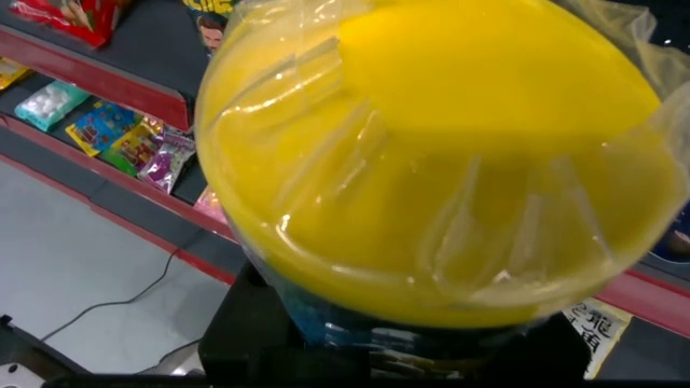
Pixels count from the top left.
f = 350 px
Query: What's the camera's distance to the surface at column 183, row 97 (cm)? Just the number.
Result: 39.3
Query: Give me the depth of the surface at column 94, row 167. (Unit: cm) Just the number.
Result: 90.6
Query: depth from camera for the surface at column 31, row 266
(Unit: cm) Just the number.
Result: 130.1
